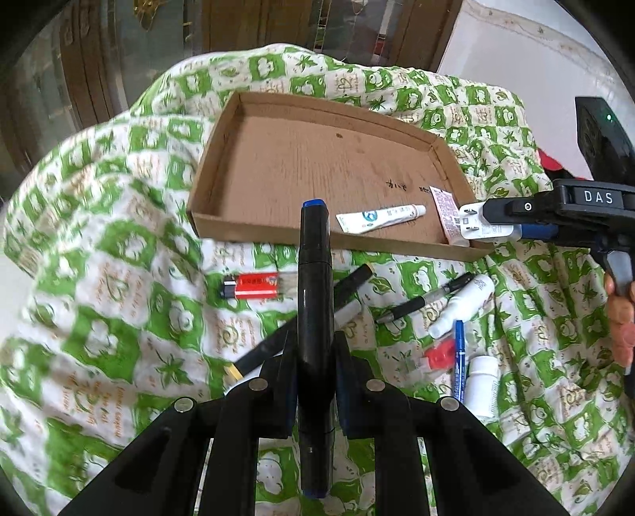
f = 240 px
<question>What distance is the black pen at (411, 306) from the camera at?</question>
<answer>The depth is 208 millimetres.</answer>
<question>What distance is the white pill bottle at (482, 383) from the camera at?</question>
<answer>The depth is 159 millimetres.</answer>
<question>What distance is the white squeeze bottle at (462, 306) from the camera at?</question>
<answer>The depth is 198 millimetres.</answer>
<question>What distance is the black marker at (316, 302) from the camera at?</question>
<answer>The depth is 103 millimetres.</answer>
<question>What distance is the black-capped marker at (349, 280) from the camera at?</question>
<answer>The depth is 204 millimetres.</answer>
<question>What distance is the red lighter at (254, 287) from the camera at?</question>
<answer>The depth is 187 millimetres.</answer>
